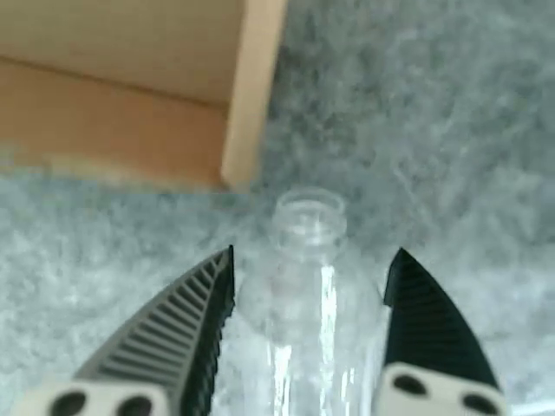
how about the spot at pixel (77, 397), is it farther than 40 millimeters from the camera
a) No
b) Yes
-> b) Yes
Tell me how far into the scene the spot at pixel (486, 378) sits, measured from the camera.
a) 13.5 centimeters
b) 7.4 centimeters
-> b) 7.4 centimeters
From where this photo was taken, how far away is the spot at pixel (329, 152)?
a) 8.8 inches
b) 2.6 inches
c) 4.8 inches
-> c) 4.8 inches
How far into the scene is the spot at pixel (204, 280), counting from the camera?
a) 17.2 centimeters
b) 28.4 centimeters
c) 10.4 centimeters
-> c) 10.4 centimeters
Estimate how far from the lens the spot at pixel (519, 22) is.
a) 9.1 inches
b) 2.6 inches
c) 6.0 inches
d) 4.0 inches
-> d) 4.0 inches
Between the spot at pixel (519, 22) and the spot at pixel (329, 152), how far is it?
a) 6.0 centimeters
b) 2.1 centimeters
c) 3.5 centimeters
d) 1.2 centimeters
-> a) 6.0 centimeters
